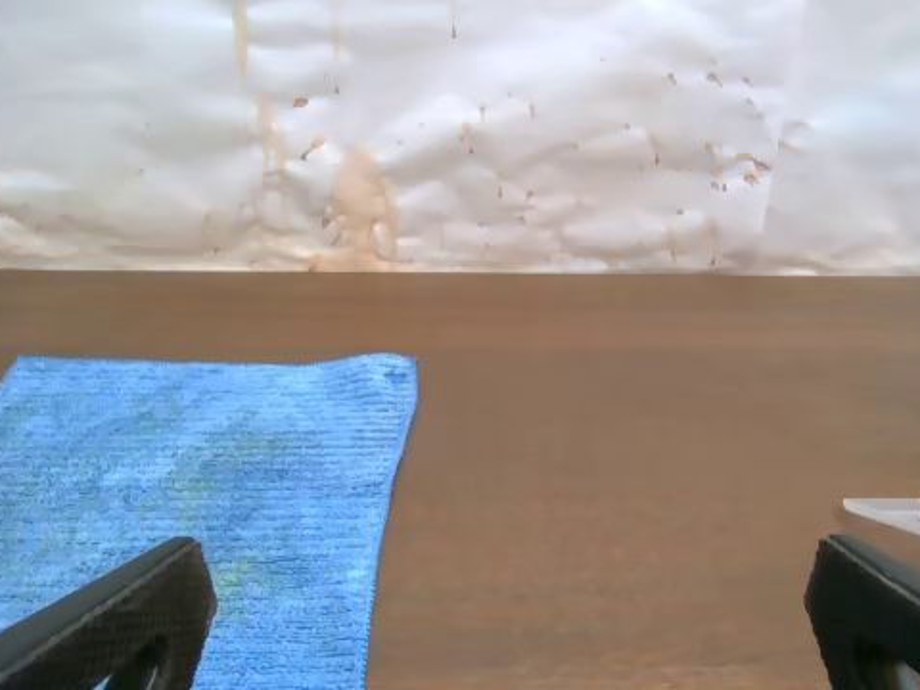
**The cloth near 110,457 sits on which side of the fingers, left or right?**
Left.

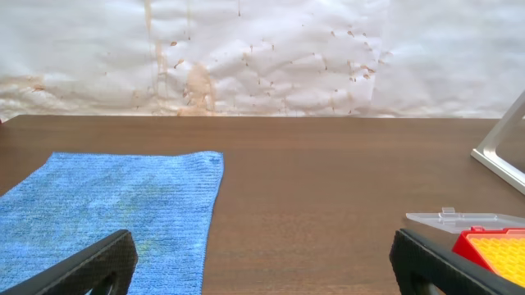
**The cloth near 92,195 sits on which side of the fingers, left or right?**
Left.

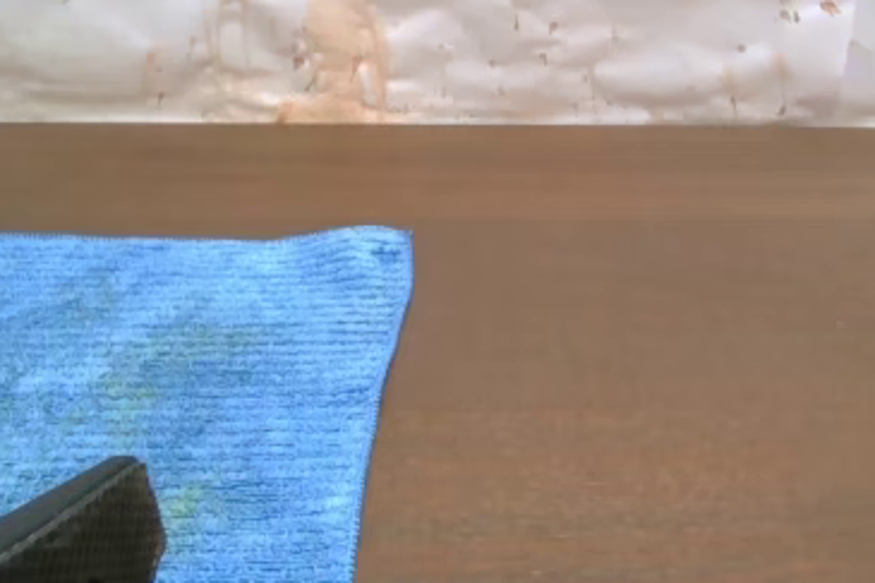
**The cloth near 32,356 sits on which side of the fingers, left or right?**
Left.

